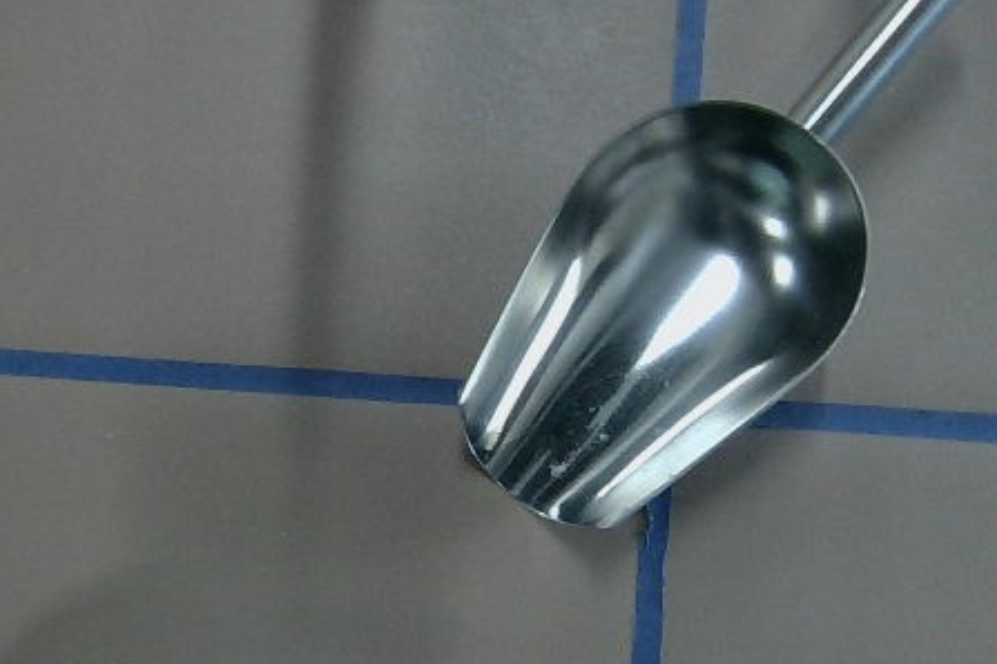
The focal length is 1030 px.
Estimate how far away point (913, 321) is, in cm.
35.9
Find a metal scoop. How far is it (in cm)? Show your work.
Position in the image: (690, 281)
Edge pixels: (663, 112), (855, 304)
Span in pixels = sqrt((855 - 663)^2 + (304 - 112)^2) = 272 px
Physical span ≈ 8.6 cm
Distance from the camera = focal length * physical span / span in pixels = 1030 * 8.6 / 272 = 32.6 cm
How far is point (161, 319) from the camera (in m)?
0.39
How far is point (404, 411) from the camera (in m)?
0.38
